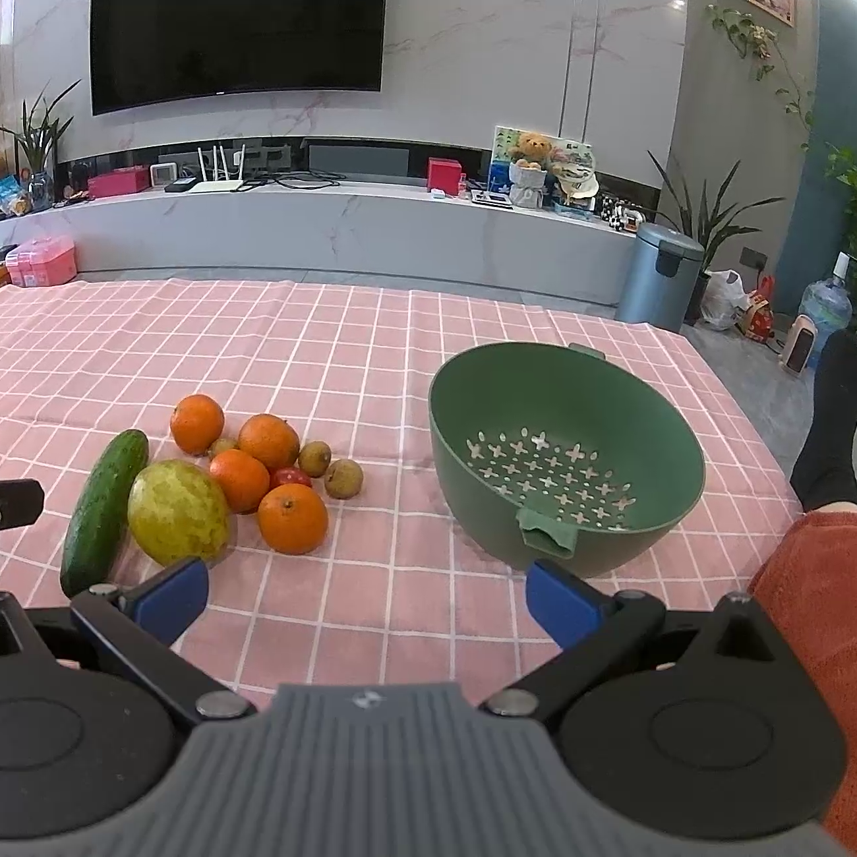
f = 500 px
Q1. Would the gripper, opening to 0.09 m, be too small for the small orange @ 294,519?
(a) Yes
(b) No
A1. (b) No

Q2. If the cucumber @ 99,519 marks the destination, how far should the green colander @ 561,459 travel left/right, up/down and forward/back as the camera sees it?
(a) 0.328 m to the left, then 0.035 m down, then 0.110 m back
(b) 0.328 m to the left, then 0.035 m up, then 0.110 m back
(c) 0.328 m to the right, then 0.035 m down, then 0.110 m back
(d) 0.328 m to the right, then 0.035 m up, then 0.110 m back
A2. (a) 0.328 m to the left, then 0.035 m down, then 0.110 m back

Q3. Left or right: which way does the small orange @ 294,519 travel to reach the green colander @ 561,459 in this shot?
(a) left
(b) right
A3. (b) right

